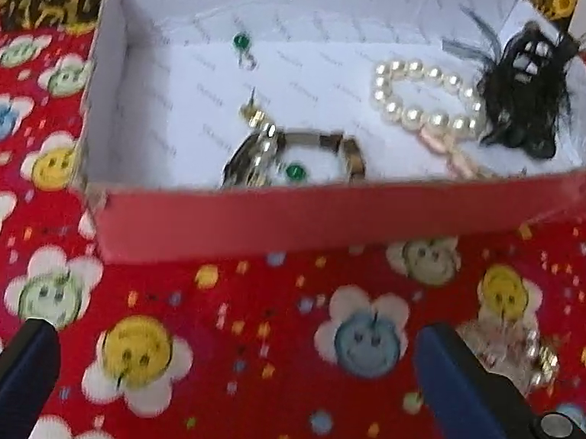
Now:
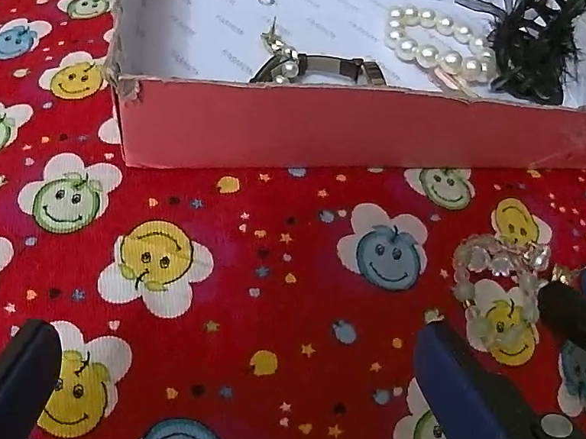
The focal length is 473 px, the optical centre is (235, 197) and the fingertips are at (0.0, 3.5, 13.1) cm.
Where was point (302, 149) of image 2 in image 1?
[280, 237]
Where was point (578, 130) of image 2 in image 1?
[570, 191]
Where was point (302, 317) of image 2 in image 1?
[279, 410]
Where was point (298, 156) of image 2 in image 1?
[276, 243]
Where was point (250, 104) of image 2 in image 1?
[221, 206]
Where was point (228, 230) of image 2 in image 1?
[206, 325]
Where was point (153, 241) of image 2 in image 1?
[134, 338]
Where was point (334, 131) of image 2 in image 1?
[311, 222]
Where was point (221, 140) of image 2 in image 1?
[196, 237]
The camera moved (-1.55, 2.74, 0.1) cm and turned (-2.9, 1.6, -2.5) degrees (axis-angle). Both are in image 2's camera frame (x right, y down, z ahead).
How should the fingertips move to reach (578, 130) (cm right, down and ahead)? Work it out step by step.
Same point in image 1: (570, 191)
Lens distortion: too large to triangulate
Depth ≈ 18.7 cm
Right of the camera ≈ 17.0 cm
Down from the camera ≈ -3.3 cm
From the fingertips = (right, down, depth) - fingertips = (17.0, -3.3, 18.7) - (0.0, 3.5, 13.1) = (17.0, -6.8, 5.6) cm
Between the fingers? no
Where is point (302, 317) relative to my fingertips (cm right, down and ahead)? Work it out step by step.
Same point in image 1: (279, 410)
Lens distortion: too large to triangulate
Depth ≈ 16.1 cm
Right of the camera ≈ 2.4 cm
Down from the camera ≈ 4.2 cm
From the fingertips = (right, down, depth) - fingertips = (2.4, 4.2, 16.1) - (0.0, 3.5, 13.1) = (2.4, 0.7, 3.0) cm
Between the fingers? no
